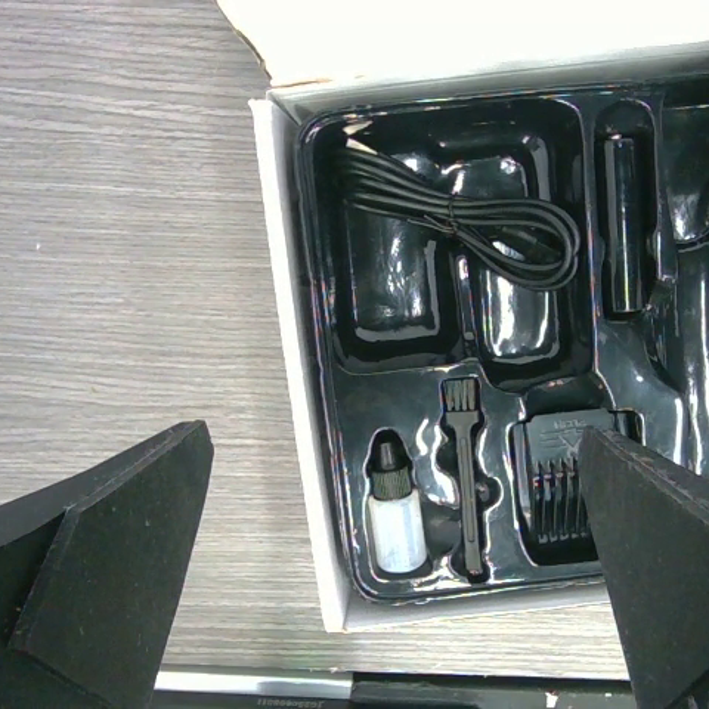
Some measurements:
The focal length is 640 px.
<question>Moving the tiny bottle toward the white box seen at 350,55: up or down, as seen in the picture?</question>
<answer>up</answer>
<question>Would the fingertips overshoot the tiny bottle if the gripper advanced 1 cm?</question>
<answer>No</answer>
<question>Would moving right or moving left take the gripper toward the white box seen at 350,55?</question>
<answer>left</answer>
